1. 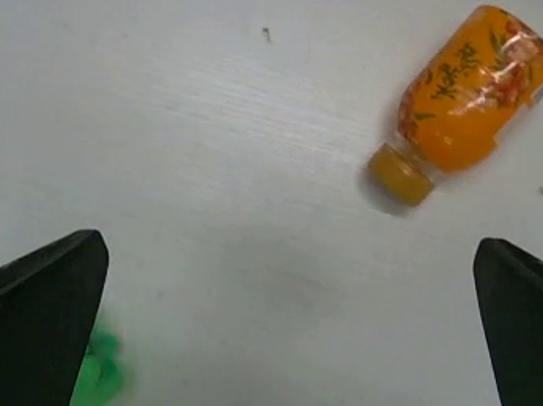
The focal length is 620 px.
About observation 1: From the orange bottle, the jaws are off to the left as seen in the photo.
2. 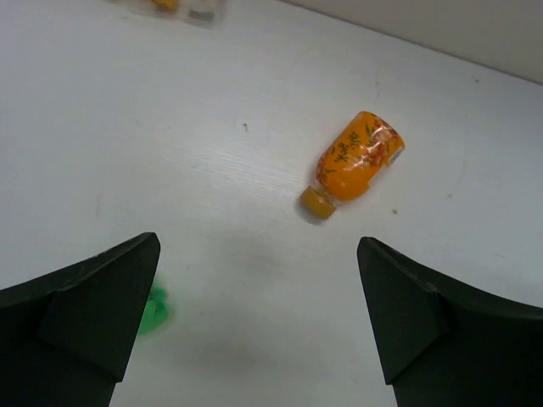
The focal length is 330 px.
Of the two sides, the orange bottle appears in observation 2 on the right.
